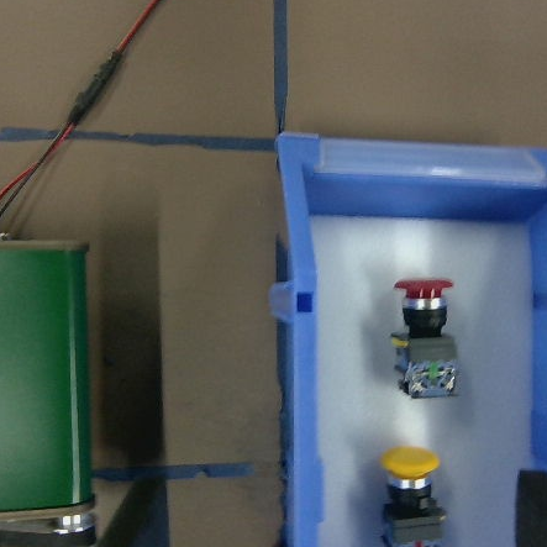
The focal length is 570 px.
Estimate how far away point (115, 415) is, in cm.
40.3
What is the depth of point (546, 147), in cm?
44.8
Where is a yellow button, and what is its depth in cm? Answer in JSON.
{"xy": [405, 462], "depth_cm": 37.6}
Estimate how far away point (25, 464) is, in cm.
33.0
